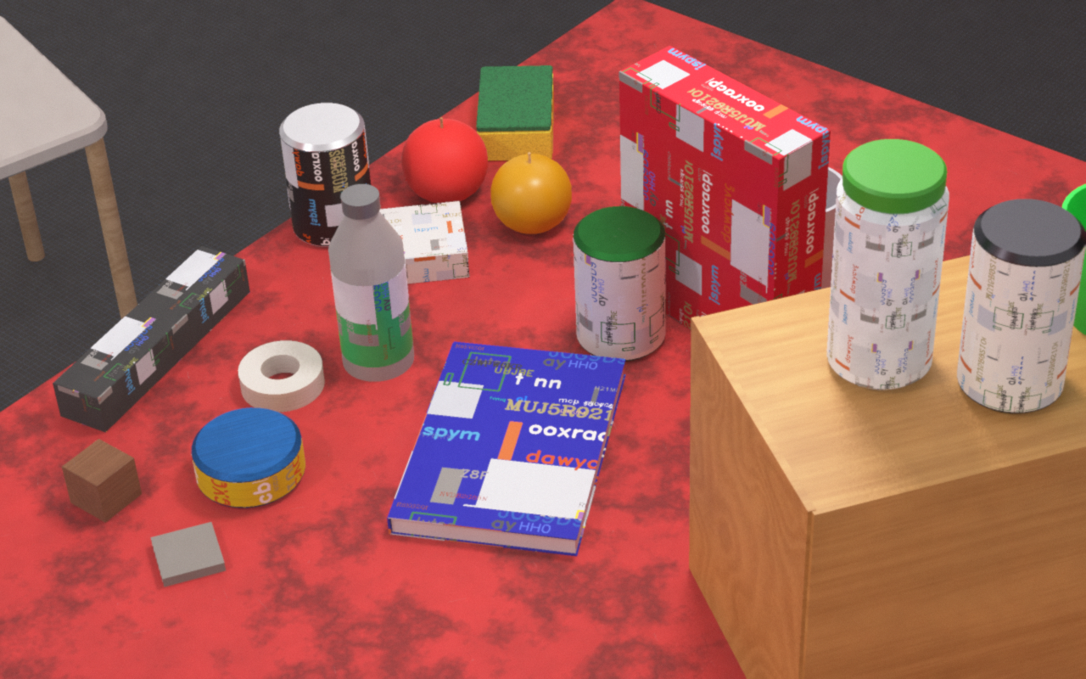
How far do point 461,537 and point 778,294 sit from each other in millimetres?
317

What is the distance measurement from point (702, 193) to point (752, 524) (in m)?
0.377

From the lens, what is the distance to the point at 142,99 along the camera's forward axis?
3829 mm

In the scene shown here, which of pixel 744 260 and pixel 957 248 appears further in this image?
pixel 957 248

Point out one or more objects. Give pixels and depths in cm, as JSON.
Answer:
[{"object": "book", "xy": [510, 449], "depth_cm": 159.9}, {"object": "box", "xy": [431, 241], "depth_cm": 179.6}]

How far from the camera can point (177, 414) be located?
5.490 ft

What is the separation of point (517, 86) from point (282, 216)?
1614mm

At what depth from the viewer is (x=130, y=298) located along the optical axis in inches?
122.53

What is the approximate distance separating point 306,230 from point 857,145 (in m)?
0.521

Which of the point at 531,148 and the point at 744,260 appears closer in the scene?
the point at 744,260

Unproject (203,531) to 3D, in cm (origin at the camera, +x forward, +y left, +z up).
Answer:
(155.4, 25.5, -14.4)

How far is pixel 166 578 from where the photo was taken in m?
1.518

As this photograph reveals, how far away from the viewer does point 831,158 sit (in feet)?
6.305

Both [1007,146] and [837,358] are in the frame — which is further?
[1007,146]

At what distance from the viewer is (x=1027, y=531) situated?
50.84 inches

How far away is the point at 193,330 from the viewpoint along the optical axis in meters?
1.732

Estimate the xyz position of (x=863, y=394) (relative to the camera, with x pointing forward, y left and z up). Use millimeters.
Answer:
(1305, -202, -34)

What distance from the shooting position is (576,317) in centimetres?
171.0
